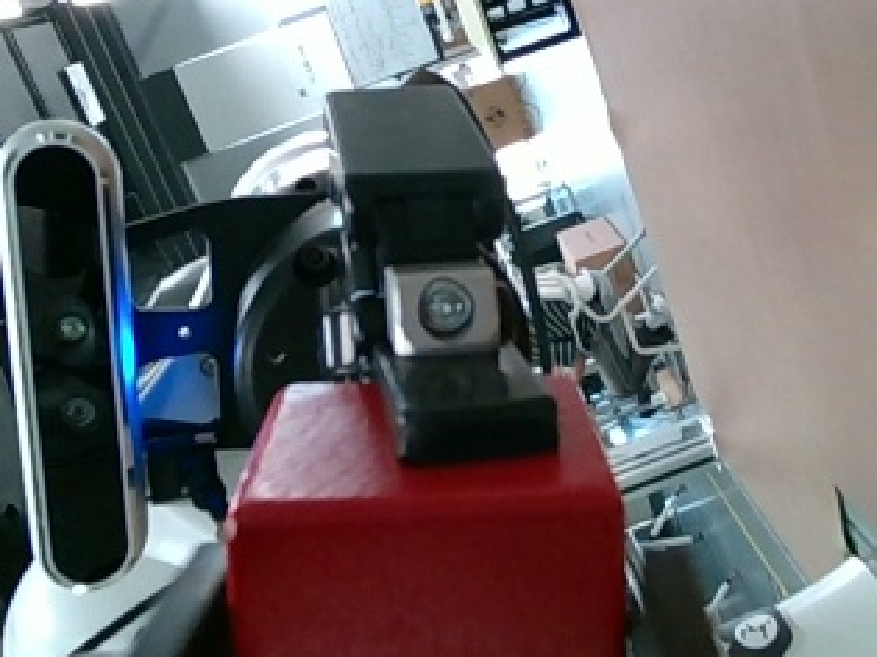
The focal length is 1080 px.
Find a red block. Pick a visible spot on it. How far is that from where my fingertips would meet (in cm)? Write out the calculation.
Where the fingertips would meet: at (448, 602), depth ≈ 16.4 cm
Red block: at (430, 611), depth ≈ 13.6 cm
Forward = object depth - fingertip depth = 13.6 - 16.4 = -2.8 cm
Right of the fingertips ≈ 0.0 cm
Down from the fingertips ≈ -0.9 cm
Distance = √(forward² + right² + down²) = √((-2.8)² + 0.0² + (-0.9)²) = 2.9 cm
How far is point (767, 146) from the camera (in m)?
0.80
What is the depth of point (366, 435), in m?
0.15
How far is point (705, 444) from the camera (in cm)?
155.7
